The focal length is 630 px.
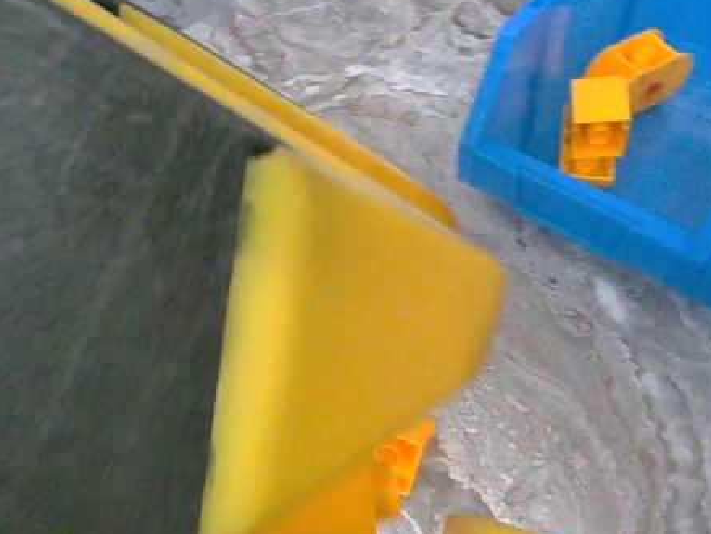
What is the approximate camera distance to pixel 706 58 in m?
0.48

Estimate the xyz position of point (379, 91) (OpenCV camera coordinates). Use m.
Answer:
(0.019, -0.137, 0.506)

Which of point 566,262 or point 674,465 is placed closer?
point 674,465

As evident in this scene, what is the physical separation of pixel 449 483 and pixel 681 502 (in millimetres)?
115

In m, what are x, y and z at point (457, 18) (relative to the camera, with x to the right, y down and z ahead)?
(0.085, -0.208, 0.548)

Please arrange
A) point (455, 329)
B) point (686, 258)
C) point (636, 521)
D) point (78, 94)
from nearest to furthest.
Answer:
point (78, 94), point (455, 329), point (636, 521), point (686, 258)

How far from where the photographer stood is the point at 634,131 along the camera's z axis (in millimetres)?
449

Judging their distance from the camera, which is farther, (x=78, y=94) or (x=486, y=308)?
(x=486, y=308)

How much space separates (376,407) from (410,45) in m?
0.52

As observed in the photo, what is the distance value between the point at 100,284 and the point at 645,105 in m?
0.47

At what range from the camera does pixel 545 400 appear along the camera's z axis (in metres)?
0.35

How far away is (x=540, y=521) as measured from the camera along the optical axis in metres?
0.31

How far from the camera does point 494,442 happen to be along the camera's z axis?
1.107ft

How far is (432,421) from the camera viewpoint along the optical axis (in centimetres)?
33.3

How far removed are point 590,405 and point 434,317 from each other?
0.32 meters

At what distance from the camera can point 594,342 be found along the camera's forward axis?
36.5cm

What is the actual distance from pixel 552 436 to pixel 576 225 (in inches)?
4.80

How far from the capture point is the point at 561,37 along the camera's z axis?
1.327 feet

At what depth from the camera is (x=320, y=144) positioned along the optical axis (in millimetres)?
95

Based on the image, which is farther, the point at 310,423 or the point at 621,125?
the point at 621,125

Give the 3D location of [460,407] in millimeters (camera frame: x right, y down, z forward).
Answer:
(59, 79, 352)

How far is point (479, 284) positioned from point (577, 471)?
29.7 cm

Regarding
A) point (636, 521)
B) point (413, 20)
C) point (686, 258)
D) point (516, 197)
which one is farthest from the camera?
point (413, 20)
